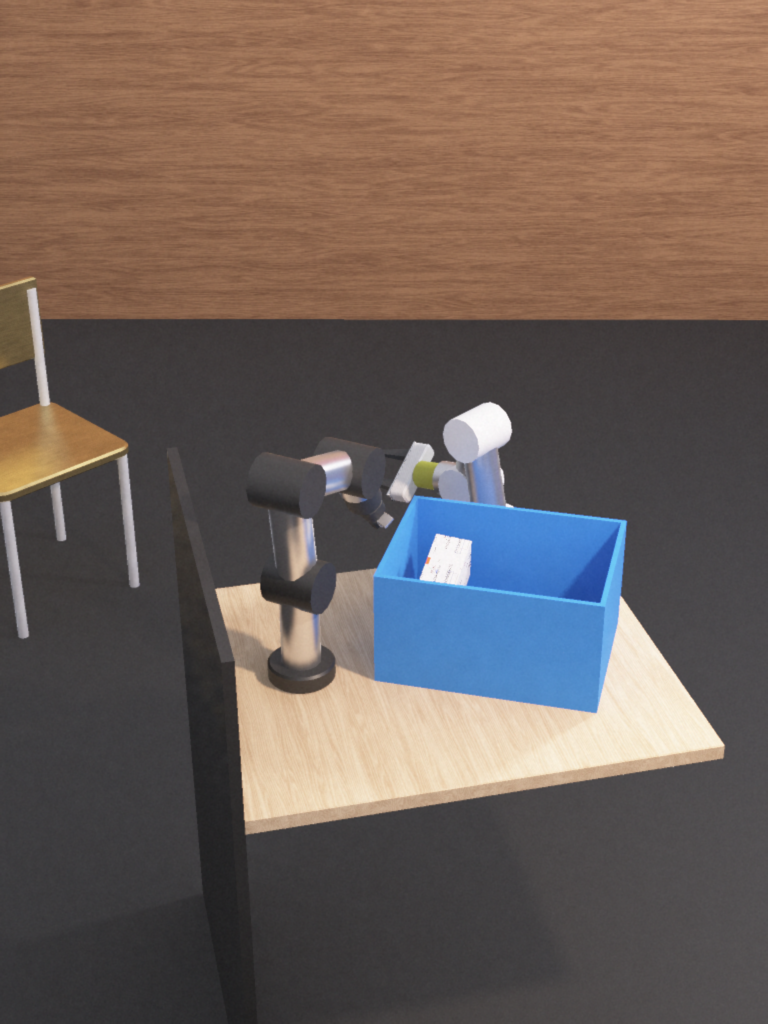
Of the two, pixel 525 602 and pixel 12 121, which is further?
pixel 12 121

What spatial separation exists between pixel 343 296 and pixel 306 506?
12.655 ft

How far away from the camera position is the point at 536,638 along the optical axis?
266.7cm

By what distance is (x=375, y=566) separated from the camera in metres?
4.670

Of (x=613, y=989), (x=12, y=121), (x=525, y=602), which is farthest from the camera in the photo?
(x=12, y=121)

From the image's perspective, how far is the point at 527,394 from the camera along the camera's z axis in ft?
18.797

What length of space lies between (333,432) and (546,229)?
4.505ft

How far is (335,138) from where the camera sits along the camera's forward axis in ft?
19.720

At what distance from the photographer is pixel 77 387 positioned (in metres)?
5.804

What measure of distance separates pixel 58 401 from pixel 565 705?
342.0 centimetres

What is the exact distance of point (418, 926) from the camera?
11.030 feet

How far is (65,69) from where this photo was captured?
19.353 ft

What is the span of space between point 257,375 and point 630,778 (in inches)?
103.47

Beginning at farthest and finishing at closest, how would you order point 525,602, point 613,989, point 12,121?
point 12,121 → point 613,989 → point 525,602

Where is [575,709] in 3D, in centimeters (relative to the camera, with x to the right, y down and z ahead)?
(33.4, 34.4, 271.6)

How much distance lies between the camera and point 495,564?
9.713ft

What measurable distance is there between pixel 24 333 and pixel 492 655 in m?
2.266

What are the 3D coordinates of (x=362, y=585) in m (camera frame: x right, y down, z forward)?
(-0.042, 0.145, 3.081)

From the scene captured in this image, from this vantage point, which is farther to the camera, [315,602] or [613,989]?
[613,989]

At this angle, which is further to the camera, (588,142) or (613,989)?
(588,142)

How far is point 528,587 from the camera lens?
2.966 m

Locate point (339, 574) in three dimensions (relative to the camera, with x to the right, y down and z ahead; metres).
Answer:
(-0.089, 0.125, 3.117)

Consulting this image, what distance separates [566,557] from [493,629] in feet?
0.993
